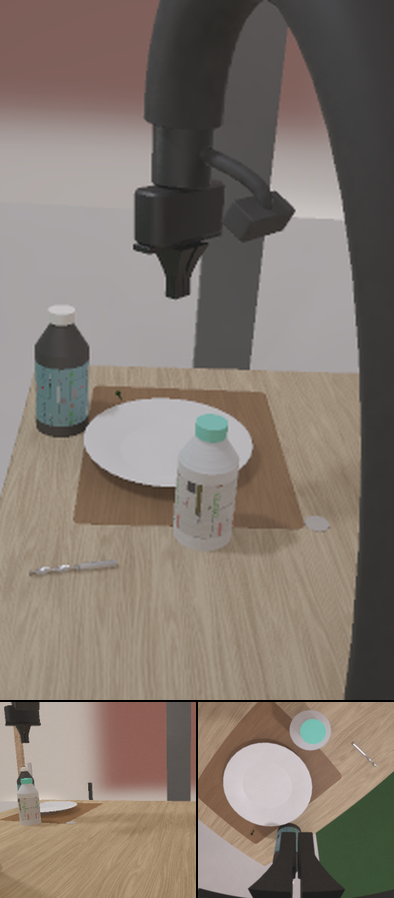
How far into the scene is the bottle at 310,730, counting from the camera?
A. 6.4 inches
B. 1.8 inches
C. 3.4 inches
A.
How far into the scene is the plate at 267,784, counting from the camera?
A. 12.8 inches
B. 27.7 inches
A.
How far into the scene is the surface at 361,833, counting from the camera?
A. 27.2 inches
B. 12.5 inches
A.
How far into the scene is the surface at 230,857, counting from the camera?
A. 290.0 inches
B. 65.7 inches
C. 138.0 inches
B.
How far into the scene is the surface at 389,709, counting from the camera?
A. 9.5 inches
B. 20.6 inches
C. 44.8 inches
A.
